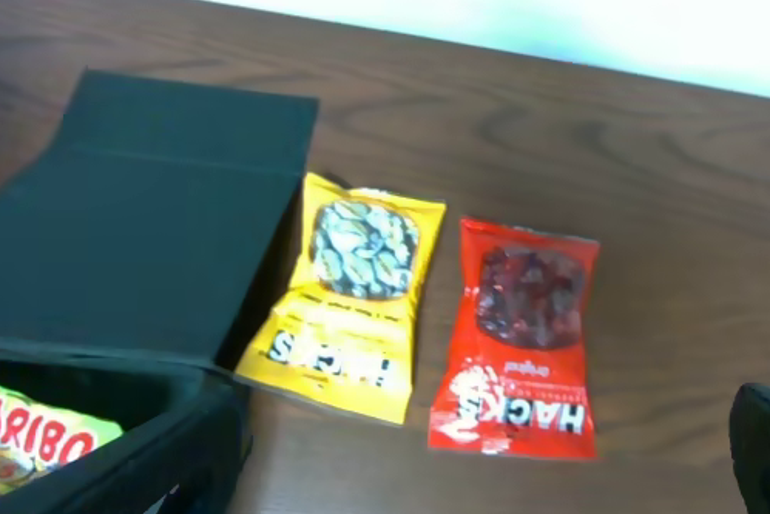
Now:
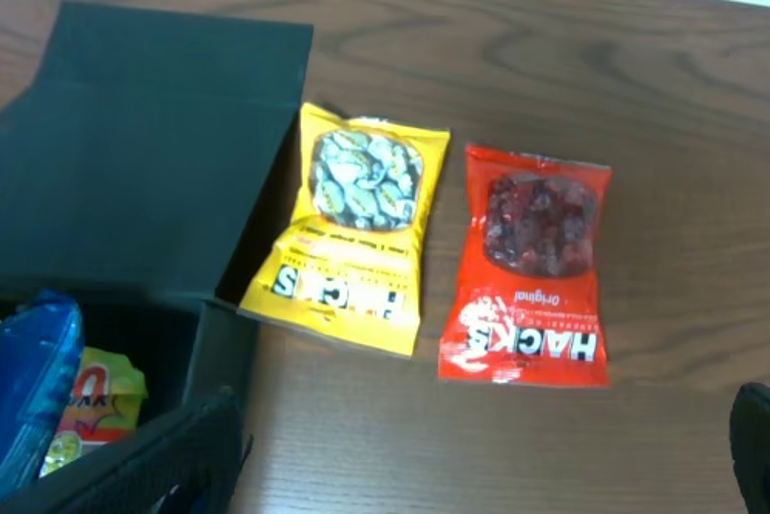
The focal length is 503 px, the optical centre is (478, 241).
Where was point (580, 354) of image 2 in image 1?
[569, 425]
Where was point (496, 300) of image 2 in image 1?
[486, 370]
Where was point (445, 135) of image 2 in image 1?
[441, 206]
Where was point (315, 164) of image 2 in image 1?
[316, 232]
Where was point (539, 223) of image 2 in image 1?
[529, 294]
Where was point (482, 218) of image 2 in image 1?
[475, 289]
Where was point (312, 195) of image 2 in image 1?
[311, 262]
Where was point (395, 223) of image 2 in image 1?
[391, 291]
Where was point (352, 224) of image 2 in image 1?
[349, 292]
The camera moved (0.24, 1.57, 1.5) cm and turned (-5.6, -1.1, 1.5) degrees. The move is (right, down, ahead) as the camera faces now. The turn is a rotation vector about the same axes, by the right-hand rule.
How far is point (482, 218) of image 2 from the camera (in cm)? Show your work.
Match in image 1: (475, 289)
Lens distortion: small
With the camera's turn undone = (475, 289) rotated by (5.6, 1.1, -1.5) degrees = (485, 240)
Disparity in y = 240 - 218 = 22 px
Pixels from centre = 240 - 241 = -1 px
Depth = (focal length * move down - pixels from centre * move ahead) / disparity = (503 * 1.57 - (-1) * 1.5) / 22 = (789.71 - (-1.5)) / 22 = 791.21 / 22 = 36.0 cm
